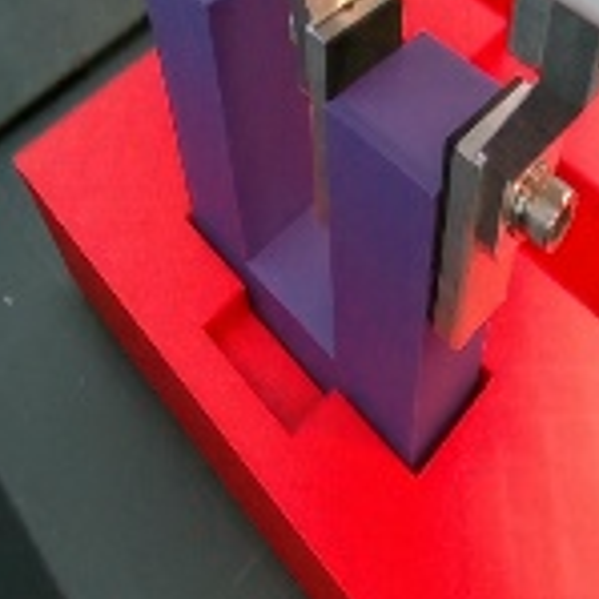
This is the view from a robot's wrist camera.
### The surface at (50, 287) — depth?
28.1 centimetres.

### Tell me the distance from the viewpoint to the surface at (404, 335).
14.7 centimetres.

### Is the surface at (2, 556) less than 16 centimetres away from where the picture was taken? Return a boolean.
False

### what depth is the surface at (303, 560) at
17.5 centimetres.

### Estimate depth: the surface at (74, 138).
24.1 centimetres.

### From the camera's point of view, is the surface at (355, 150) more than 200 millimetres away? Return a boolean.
False

